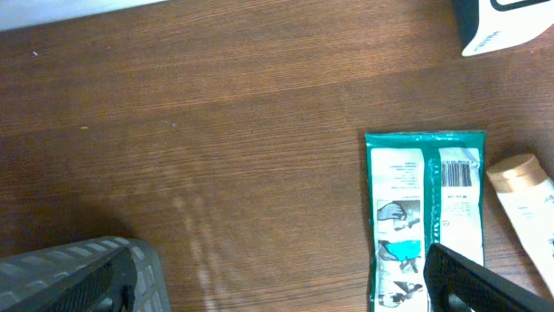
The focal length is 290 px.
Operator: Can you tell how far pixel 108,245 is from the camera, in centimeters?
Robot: 31.0
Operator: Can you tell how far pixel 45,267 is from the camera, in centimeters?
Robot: 23.9
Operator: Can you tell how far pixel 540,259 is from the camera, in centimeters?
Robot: 30.8
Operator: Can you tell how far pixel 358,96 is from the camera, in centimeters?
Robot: 37.4
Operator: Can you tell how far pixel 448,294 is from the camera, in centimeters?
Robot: 8.1
